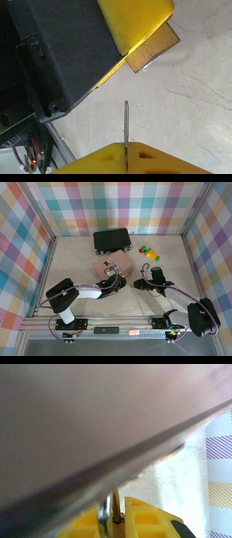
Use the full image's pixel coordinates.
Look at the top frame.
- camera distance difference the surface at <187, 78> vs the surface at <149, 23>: 8.2 cm
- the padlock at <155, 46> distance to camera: 13.0 cm
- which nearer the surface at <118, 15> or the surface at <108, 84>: The surface at <118, 15>
